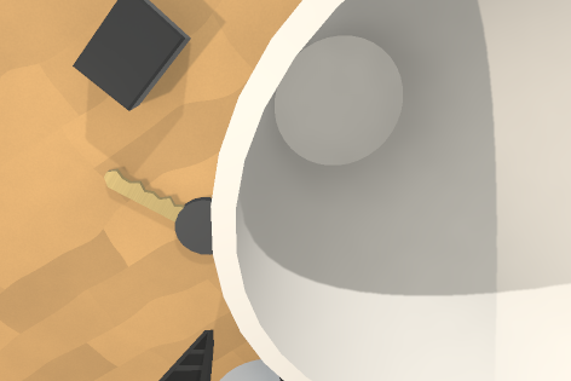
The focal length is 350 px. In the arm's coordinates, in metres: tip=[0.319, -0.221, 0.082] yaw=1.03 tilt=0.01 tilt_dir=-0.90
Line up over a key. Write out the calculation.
Key: at (183, 215)
Where the gripper would land: (245, 282)
Offset right in the image ≈ -0.027 m
Offset up in the image ≈ 0.037 m
Image right, in the arm's axes = (cos(yaw), sin(yaw)) = (cos(1.03), sin(1.03)) = (0.515, 0.857)
Image up, in the arm's axes = (-sin(yaw), cos(yaw)) = (-0.857, 0.515)
Move = offset right · image right + offset up · image up = -0.027 · (0.515, 0.857) + 0.037 · (-0.857, 0.515) = (-0.046, -0.004) m
New position = tip + move = (0.319, -0.221) + (-0.046, -0.004) = (0.273, -0.225) m
Length of the move = √((-0.046)² + (-0.004)²) = 0.046 m
Lined up already (within 0.02 m)? 0.046 ≥ 0.02, so no
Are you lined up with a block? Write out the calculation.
Block: at (131, 48)
Where the gripper would land: (245, 282)
Offset right in the image ≈ -0.037 m
Offset up in the image ≈ 0.103 m
Image right, in the arm's axes = (cos(yaw), sin(yaw)) = (cos(1.03), sin(1.03)) = (0.515, 0.857)
Image up, in the arm's axes = (-sin(yaw), cos(yaw)) = (-0.857, 0.515)
Move = offset right · image right + offset up · image up = -0.037 · (0.515, 0.857) + 0.103 · (-0.857, 0.515) = (-0.107, 0.021) m
New position = tip + move = (0.319, -0.221) + (-0.107, 0.021) = (0.212, -0.200) m
Length of the move = √((-0.107)² + 0.021²) = 0.109 m
Lined up (within 0.02 m)? 0.109 ≥ 0.02, so no
